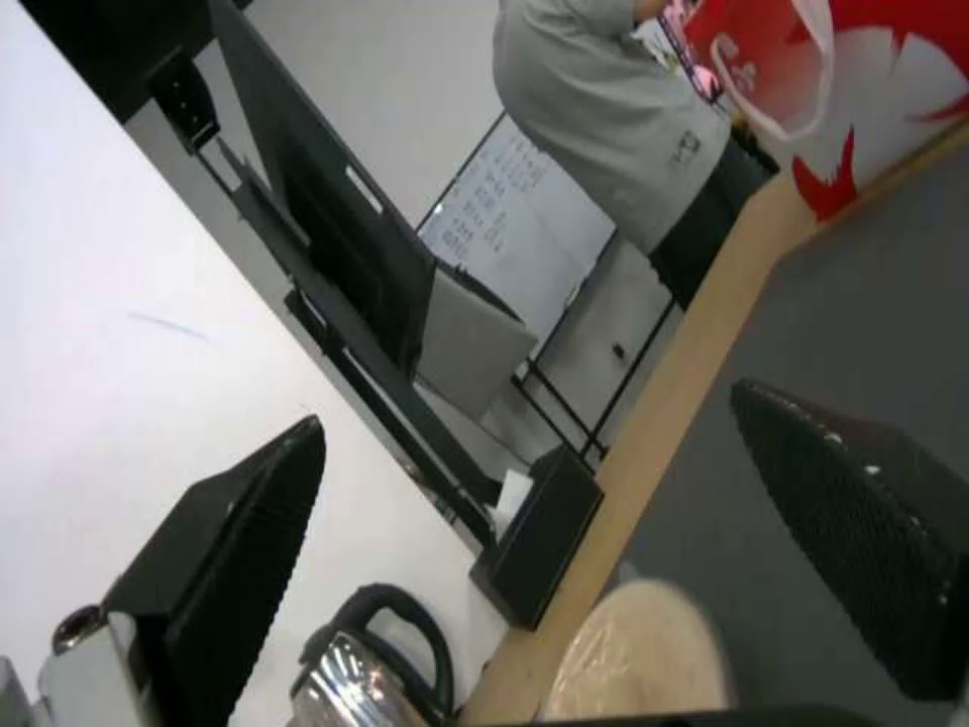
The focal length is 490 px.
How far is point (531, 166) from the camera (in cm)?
309.7
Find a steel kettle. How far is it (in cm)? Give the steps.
Pixel: (354, 680)
Edge pixels: (302, 655), (449, 655)
Span in pixels = 449 − 302 = 147 px
True span ≈ 20.0 cm
Depth = focal length × true span ÷ span in pixels = 490 × 20.0 ÷ 147 = 66.7 cm
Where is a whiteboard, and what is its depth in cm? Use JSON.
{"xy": [513, 220], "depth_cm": 302.2}
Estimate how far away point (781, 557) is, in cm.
38.0
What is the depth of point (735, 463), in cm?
51.6
